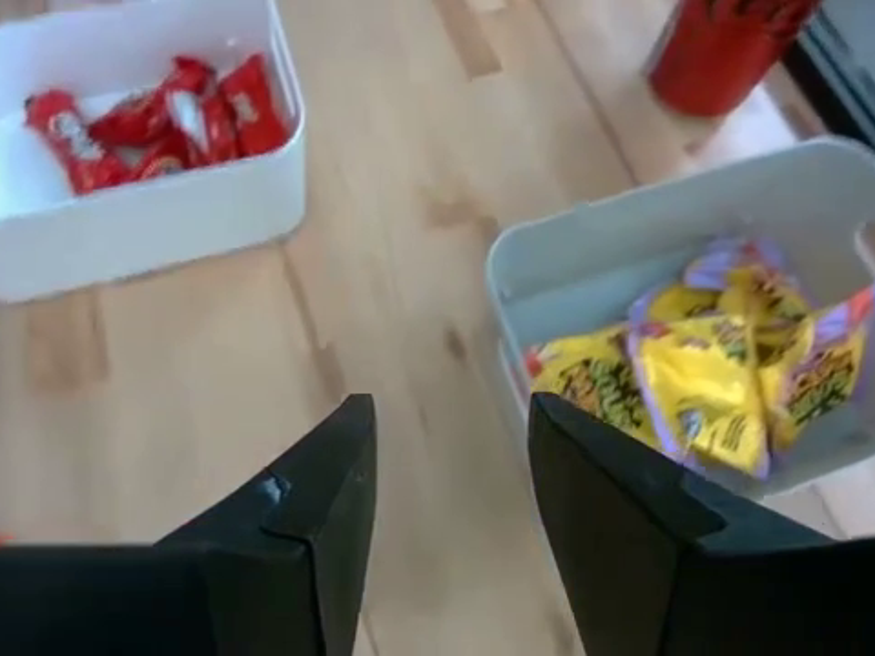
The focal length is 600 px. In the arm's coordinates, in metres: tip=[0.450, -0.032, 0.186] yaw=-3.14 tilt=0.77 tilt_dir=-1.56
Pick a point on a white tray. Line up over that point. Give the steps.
White tray: pixel (70, 230)
Where the gripper would land: (436, 522)
Gap right in the picture ≈ -0.159 m
Gap up in the picture ≈ 0.111 m
Picture right, in the arm's axes = (cos(yaw), sin(yaw)) = (cos(-3.14), sin(-3.14)) = (-1.000, -0.002)
Picture up, in the arm's axes = (-sin(yaw), cos(yaw)) = (0.002, -1.000)
Move = gap right × picture right + gap up × picture up = -0.159 × (-1.000, -0.002) + 0.111 × (0.002, -1.000) = (0.159, -0.111) m
Goal = tip + move = (0.450, -0.032) + (0.159, -0.111) = (0.609, -0.143) m
Length of the move = √(0.159² + (-0.111)²) = 0.194 m
Already lined up (within 0.02 m)? 0.194 ≥ 0.02, so no
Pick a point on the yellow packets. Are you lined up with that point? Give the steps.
Yellow packets: pixel (706, 372)
Where the gripper would land: (436, 522)
Gap right in the picture ≈ 0.116 m
Gap up in the picture ≈ 0.058 m
Picture right, in the arm's axes = (cos(yaw), sin(yaw)) = (cos(-3.14), sin(-3.14)) = (-1.000, -0.002)
Picture up, in the arm's axes = (-sin(yaw), cos(yaw)) = (0.002, -1.000)
Move = gap right × picture right + gap up × picture up = 0.116 × (-1.000, -0.002) + 0.058 × (0.002, -1.000) = (-0.116, -0.058) m
Goal = tip + move = (0.450, -0.032) + (-0.116, -0.058) = (0.334, -0.090) m
Length of the move = √((-0.116)² + (-0.058)²) = 0.130 m
Lined up (within 0.02 m)? 0.130 ≥ 0.02, so no
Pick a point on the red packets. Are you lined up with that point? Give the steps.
Red packets: pixel (152, 119)
Where the gripper would land: (436, 522)
Gap right in the picture ≈ -0.157 m
Gap up in the picture ≈ 0.208 m
Picture right, in the arm's axes = (cos(yaw), sin(yaw)) = (cos(-3.14), sin(-3.14)) = (-1.000, -0.002)
Picture up, in the arm's axes = (-sin(yaw), cos(yaw)) = (0.002, -1.000)
Move = gap right × picture right + gap up × picture up = -0.157 × (-1.000, -0.002) + 0.208 × (0.002, -1.000) = (0.157, -0.208) m
Goal = tip + move = (0.450, -0.032) + (0.157, -0.208) = (0.607, -0.240) m
Length of the move = √(0.157² + (-0.208)²) = 0.261 m
Lined up (within 0.02 m)? 0.261 ≥ 0.02, so no
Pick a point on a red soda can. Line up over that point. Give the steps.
Red soda can: pixel (726, 44)
Where the gripper would land: (436, 522)
Gap right in the picture ≈ 0.155 m
Gap up in the picture ≈ 0.238 m
Picture right, in the arm's axes = (cos(yaw), sin(yaw)) = (cos(-3.14), sin(-3.14)) = (-1.000, -0.002)
Picture up, in the arm's axes = (-sin(yaw), cos(yaw)) = (0.002, -1.000)
Move = gap right × picture right + gap up × picture up = 0.155 × (-1.000, -0.002) + 0.238 × (0.002, -1.000) = (-0.155, -0.238) m
Goal = tip + move = (0.450, -0.032) + (-0.155, -0.238) = (0.295, -0.270) m
Length of the move = √((-0.155)² + (-0.238)²) = 0.284 m
Already lined up (within 0.02 m)? 0.284 ≥ 0.02, so no
